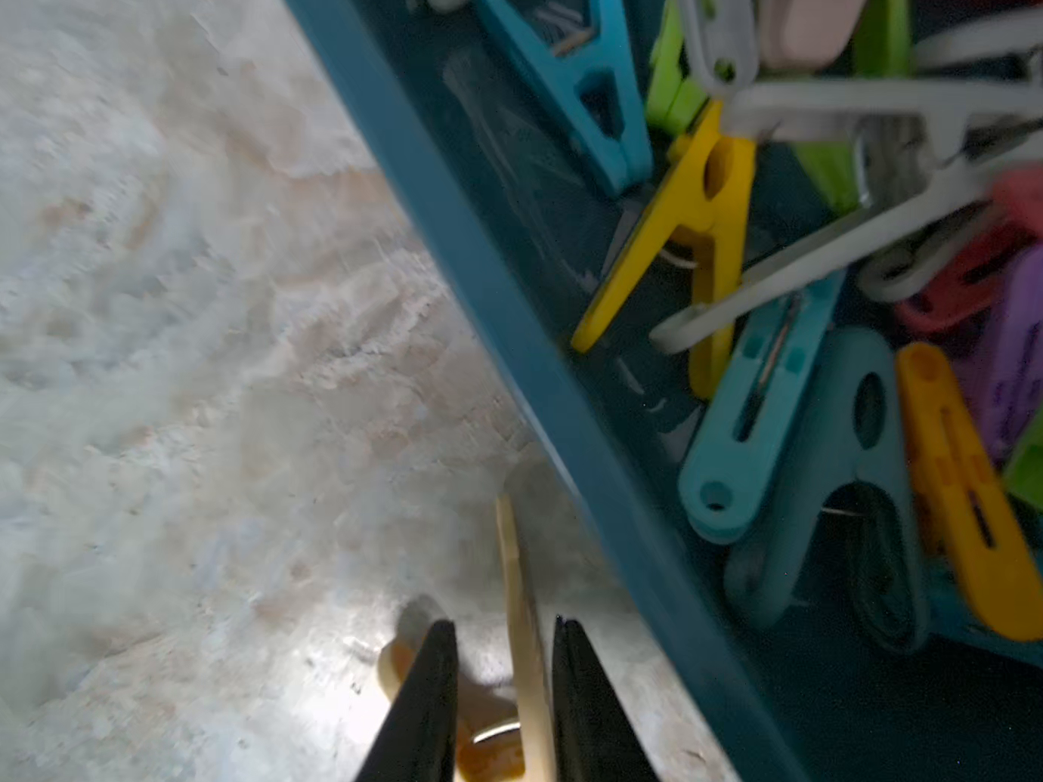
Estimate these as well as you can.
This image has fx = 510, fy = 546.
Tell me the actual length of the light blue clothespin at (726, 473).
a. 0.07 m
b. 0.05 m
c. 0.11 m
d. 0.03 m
b.

